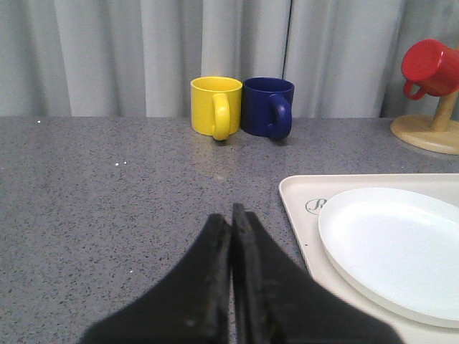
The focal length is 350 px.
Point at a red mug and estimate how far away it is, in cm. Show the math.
Pixel: (431, 62)
Edges: (430, 39), (430, 94)
Size in the image = 94 - 39 = 55 px
Real size ≈ 8.4 cm
Distance from the camera = focal length · real size / size in the image = 350 · 8.4 / 55 = 53.5 cm
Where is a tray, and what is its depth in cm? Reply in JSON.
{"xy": [305, 193], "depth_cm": 44.9}
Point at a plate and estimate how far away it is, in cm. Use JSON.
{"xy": [391, 239], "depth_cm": 37.5}
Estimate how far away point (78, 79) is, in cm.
62.9
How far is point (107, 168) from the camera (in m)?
0.492
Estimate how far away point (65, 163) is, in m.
0.501
